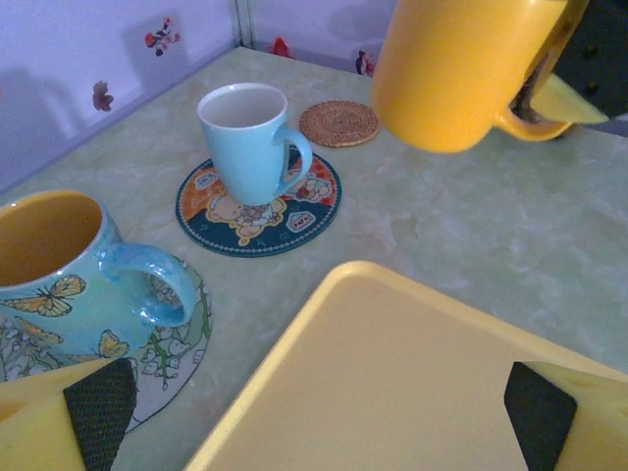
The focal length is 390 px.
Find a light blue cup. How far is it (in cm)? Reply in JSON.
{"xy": [249, 136], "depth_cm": 33.5}
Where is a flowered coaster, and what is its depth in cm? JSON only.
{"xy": [228, 228], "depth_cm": 39.4}
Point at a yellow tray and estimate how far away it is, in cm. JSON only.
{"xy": [385, 377], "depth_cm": 28.7}
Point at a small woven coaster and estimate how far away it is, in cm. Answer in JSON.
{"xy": [330, 123], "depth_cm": 51.4}
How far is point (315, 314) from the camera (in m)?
0.323
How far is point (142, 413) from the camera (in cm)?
27.5
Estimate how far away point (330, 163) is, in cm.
46.4
